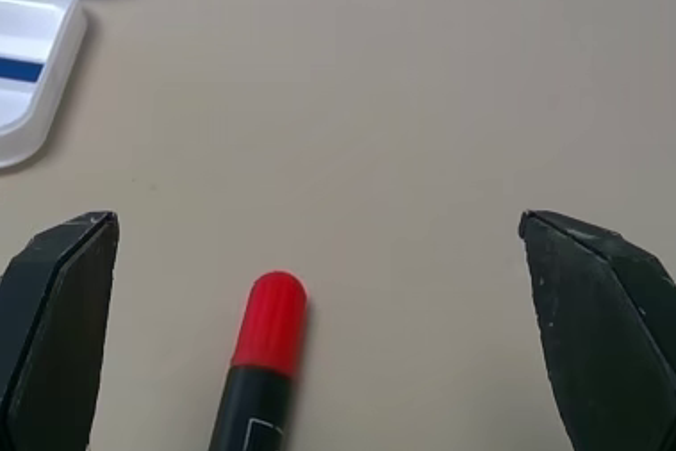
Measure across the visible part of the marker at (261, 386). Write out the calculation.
Real span ≈ 1.8 cm
Edges: (227, 379), (293, 393)
Apparent span = √((293 - 227)² + (393 - 379)²) = 67 px
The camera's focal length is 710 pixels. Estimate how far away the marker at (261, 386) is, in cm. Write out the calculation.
Distance from the camera = focal length × real span / apparent span = 710 × 1.8 / 67 = 19.1 cm
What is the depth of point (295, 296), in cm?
19.8
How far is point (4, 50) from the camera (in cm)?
25.1
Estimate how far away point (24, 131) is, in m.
0.225
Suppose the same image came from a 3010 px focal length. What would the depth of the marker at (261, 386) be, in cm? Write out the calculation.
Distance from the camera = focal length × real span / apparent span = 3010 × 1.8 / 67 = 80.9 cm
